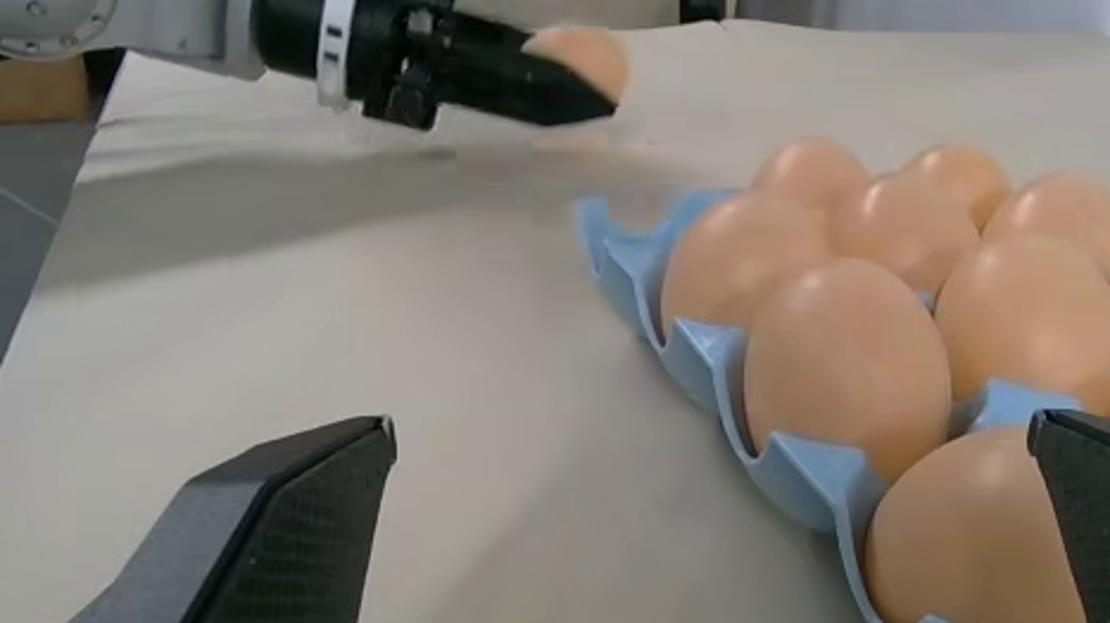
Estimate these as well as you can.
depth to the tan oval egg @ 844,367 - 17.7 centimetres.
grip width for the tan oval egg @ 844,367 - 4.0 centimetres.
